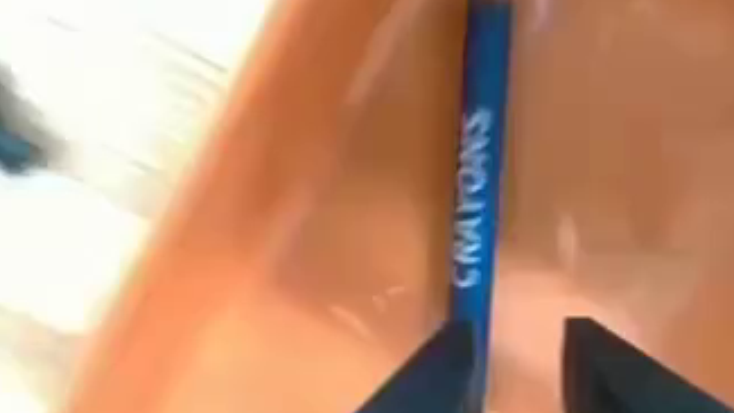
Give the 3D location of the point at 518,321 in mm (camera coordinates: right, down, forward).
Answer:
(31, 24, 147)

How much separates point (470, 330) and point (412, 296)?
0.162 feet

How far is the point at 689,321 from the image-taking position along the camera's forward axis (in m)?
0.146

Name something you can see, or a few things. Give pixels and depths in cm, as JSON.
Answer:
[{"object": "blue crayon", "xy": [479, 154], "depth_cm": 13.0}]

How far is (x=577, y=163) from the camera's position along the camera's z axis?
139 millimetres

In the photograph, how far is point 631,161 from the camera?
0.138 metres

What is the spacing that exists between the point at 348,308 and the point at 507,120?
48mm

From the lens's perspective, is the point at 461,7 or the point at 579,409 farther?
the point at 461,7

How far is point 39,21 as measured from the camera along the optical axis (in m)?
0.138

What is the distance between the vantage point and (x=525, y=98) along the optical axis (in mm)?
136

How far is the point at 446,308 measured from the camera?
145mm

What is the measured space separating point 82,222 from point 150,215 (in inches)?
0.50

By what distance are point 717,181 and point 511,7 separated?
0.177 ft

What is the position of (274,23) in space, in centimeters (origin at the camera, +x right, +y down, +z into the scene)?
(-1.6, -3.3, 13.6)

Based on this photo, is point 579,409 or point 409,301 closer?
point 579,409

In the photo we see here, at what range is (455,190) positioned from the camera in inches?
5.52

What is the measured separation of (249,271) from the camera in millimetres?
145
